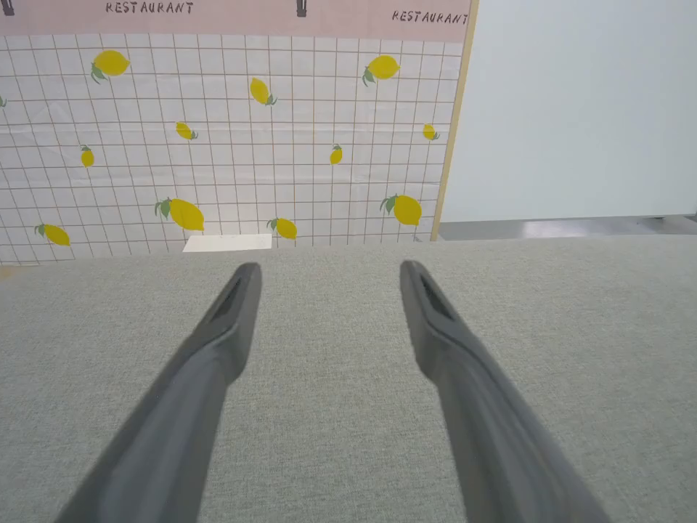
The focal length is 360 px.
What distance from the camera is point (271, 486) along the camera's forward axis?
19.3 centimetres

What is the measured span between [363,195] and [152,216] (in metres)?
0.55

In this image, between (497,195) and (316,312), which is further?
(497,195)

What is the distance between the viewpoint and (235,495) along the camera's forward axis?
188 mm

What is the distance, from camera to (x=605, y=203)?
4.328 feet

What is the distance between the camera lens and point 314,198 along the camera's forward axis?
3.032 feet

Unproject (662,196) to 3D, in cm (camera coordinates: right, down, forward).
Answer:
(115.2, -23.9, 135.5)

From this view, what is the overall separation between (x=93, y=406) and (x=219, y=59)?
2.410ft

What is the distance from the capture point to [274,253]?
0.43 meters

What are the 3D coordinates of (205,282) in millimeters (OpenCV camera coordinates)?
(-148, 22, 354)

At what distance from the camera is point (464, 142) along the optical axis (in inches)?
42.32

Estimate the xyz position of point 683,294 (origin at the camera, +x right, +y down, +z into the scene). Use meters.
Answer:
(0.349, 0.034, 0.387)

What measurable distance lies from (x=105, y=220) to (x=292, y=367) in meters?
0.84

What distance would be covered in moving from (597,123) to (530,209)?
1.053 feet

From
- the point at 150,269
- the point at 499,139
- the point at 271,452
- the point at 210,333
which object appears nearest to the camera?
the point at 210,333

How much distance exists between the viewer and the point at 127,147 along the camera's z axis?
76.9 cm

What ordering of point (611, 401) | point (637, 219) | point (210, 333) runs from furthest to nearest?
point (637, 219), point (611, 401), point (210, 333)

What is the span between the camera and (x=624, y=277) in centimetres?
41.1

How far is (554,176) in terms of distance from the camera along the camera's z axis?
1212 mm

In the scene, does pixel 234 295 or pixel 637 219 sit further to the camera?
pixel 637 219

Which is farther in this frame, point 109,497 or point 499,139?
point 499,139

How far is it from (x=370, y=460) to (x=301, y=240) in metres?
0.78

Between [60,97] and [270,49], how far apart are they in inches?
18.50
